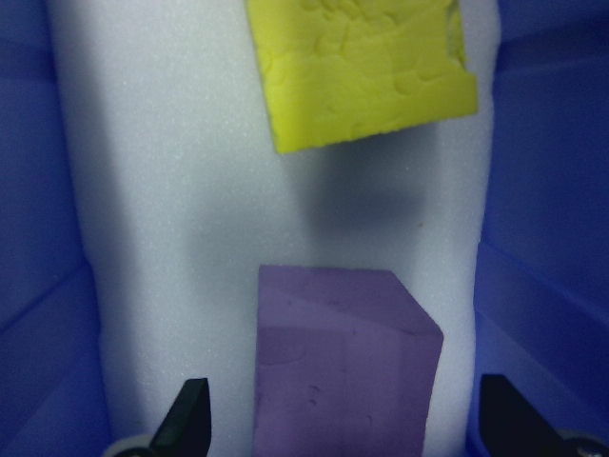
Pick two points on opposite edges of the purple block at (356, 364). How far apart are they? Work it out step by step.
Physical size ≈ 5.8 cm
Endpoints: (256, 361), (436, 367)
Size in the image = √((436 - 256)² + (367 - 361)²) = 180 px
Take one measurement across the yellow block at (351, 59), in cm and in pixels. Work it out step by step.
Physical size ≈ 5.5 cm
Endpoints: (261, 78), (462, 37)
Size in the image = √((462 - 261)² + (78 - 37)²) = 205 px
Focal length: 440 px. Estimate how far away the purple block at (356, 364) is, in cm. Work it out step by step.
Distance from the camera = focal length · physical size / size in the image = 440 · 5.8 / 180 = 14.2 cm
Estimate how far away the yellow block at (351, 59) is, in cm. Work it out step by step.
Distance from the camera = focal length · physical size / size in the image = 440 · 5.5 / 205 = 11.8 cm
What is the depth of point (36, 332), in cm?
14.7
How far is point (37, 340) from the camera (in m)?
0.147
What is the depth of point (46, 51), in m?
0.162
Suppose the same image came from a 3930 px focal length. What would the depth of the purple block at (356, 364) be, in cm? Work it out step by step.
Distance from the camera = focal length · physical size / size in the image = 3930 · 5.8 / 180 = 126.6 cm
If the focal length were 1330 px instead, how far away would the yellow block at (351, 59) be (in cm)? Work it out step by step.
Distance from the camera = focal length · physical size / size in the image = 1330 · 5.5 / 205 = 35.7 cm
